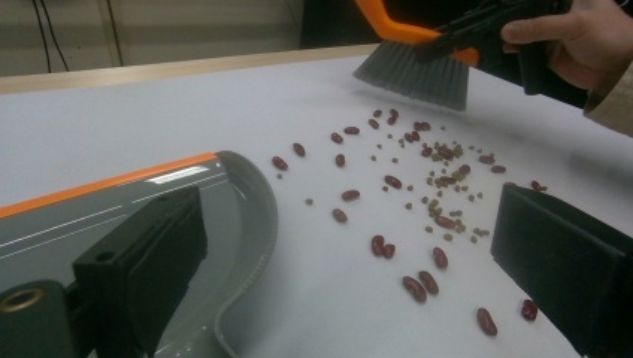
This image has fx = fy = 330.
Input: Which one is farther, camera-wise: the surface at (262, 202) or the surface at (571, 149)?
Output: the surface at (571, 149)
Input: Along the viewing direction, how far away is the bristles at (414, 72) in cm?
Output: about 41.1 cm
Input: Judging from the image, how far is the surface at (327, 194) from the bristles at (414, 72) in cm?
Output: about 24.6 cm
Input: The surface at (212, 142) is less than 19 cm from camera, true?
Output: no
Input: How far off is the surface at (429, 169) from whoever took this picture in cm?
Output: about 30.2 cm
